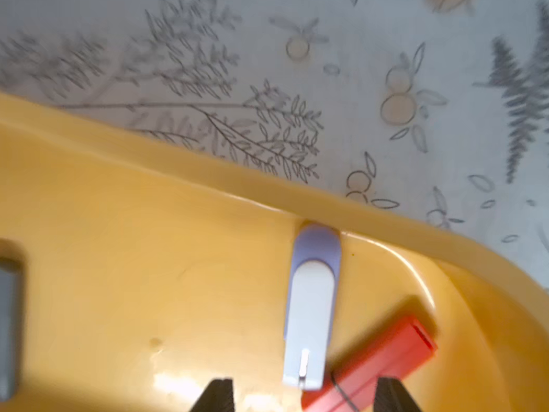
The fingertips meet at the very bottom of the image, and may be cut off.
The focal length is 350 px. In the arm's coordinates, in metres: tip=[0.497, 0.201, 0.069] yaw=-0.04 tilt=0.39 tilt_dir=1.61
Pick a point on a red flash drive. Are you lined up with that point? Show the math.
Red flash drive: at (404, 346)
Spot straight below the gripper: (308, 336)
Offset right in the image ~ 0.037 m
Offset up in the image ~ -0.005 m
Image right, in the arm's axes = (cos(yaw), sin(yaw)) = (cos(-0.04), sin(-0.04)) = (0.999, -0.040)
Image up, in the arm's axes = (-sin(yaw), cos(yaw)) = (0.040, 0.999)
Move = offset right * image right + offset up * image up = 0.037 * (0.999, -0.040) + (-0.005) * (0.040, 0.999) = (0.037, -0.006) m
Target = tip + move = (0.497, 0.201) + (0.037, -0.006) = (0.534, 0.195) m
Length of the move = sqrt(0.037**2 + (-0.006)**2) = 0.037 m
Lined up (within 0.02 m)? 0.037 >= 0.02, so no
